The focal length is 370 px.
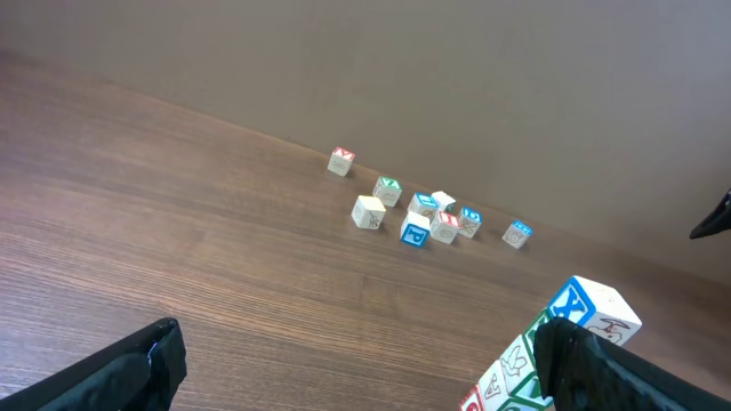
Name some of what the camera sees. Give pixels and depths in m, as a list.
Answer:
- tower [516, 365]: 0.250 m

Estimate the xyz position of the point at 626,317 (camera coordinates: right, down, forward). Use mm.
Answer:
(144, 62, 205)

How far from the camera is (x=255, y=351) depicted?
271mm

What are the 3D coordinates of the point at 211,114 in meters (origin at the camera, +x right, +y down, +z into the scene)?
(-0.248, -0.146, 0.589)

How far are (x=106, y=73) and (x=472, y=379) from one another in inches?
25.55

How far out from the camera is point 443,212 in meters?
0.553

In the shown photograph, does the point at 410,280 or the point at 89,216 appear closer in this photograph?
the point at 89,216

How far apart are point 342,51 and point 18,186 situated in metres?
0.409

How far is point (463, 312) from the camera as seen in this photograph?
39.8 centimetres

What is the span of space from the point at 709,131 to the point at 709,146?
2.9cm

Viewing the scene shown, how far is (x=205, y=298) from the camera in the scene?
293 millimetres

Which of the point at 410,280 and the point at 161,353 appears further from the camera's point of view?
the point at 410,280

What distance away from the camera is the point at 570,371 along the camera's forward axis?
85 millimetres

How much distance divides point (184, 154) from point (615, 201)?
731mm

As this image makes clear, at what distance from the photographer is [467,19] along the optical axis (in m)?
0.526

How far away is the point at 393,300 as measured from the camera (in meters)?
0.373

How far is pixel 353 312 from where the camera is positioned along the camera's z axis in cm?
33.9

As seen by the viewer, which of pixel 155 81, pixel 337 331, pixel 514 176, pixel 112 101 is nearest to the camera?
pixel 337 331
